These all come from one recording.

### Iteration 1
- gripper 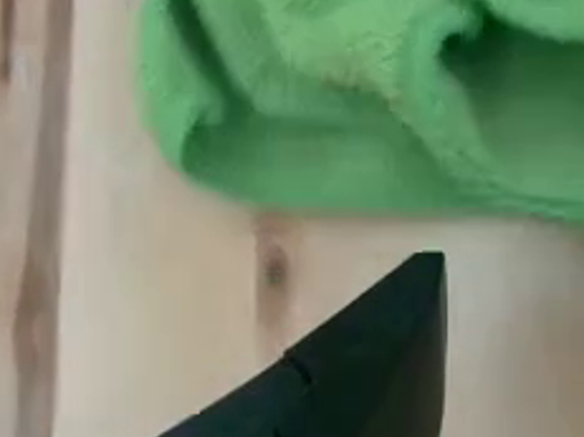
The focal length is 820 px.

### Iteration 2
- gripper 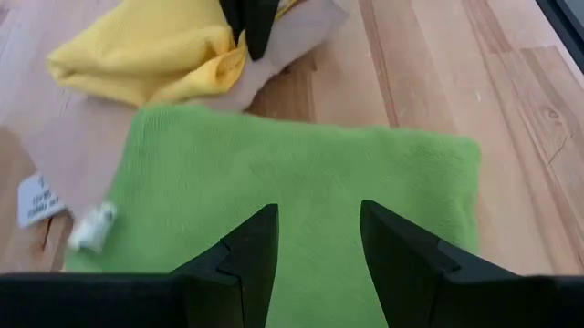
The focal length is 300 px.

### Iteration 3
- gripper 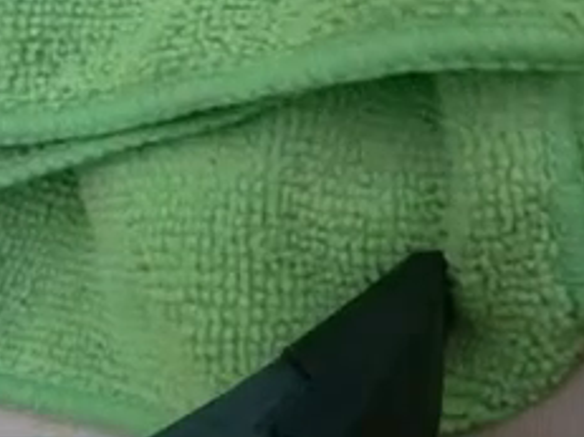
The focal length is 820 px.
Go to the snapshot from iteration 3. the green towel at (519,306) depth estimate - 11.5 cm

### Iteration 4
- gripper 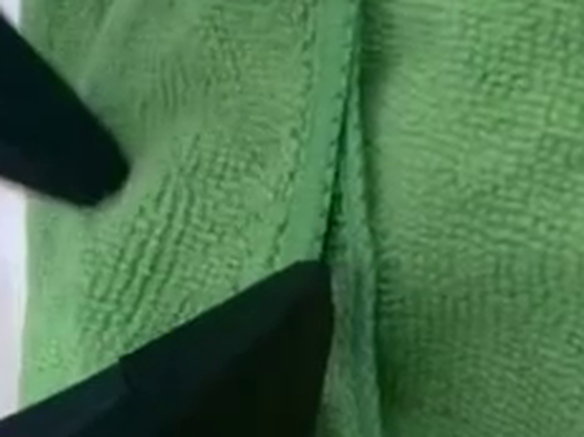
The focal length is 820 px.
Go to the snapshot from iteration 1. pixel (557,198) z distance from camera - 14.5 cm
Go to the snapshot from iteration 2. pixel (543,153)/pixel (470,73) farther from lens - Pixel (470,73)
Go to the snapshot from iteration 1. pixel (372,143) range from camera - 16.9 cm
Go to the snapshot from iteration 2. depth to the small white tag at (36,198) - 21.2 cm
